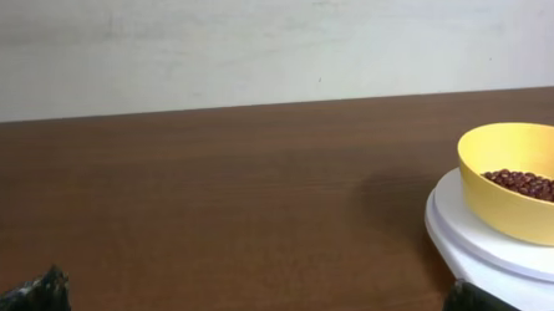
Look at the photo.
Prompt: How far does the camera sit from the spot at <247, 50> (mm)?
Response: Around 582 mm.

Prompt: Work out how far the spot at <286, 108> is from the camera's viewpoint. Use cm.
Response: Its depth is about 60.8 cm.

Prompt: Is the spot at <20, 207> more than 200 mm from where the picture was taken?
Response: Yes.

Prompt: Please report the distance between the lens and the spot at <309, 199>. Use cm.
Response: Somewhere near 41.3 cm.

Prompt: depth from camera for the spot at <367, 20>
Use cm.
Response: I'd say 57.9 cm.

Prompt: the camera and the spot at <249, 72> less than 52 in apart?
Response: Yes.

